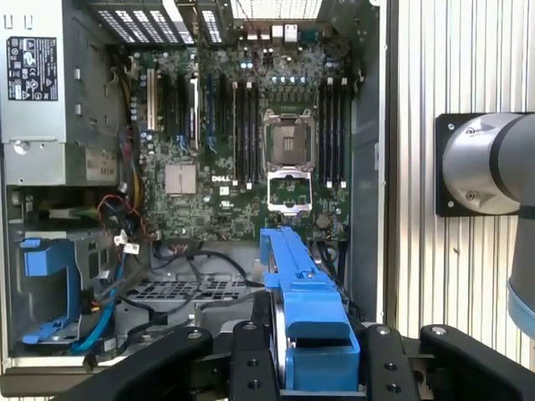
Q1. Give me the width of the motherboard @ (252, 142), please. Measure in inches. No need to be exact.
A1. 12 in

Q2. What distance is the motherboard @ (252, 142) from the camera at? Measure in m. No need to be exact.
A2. 0.49 m

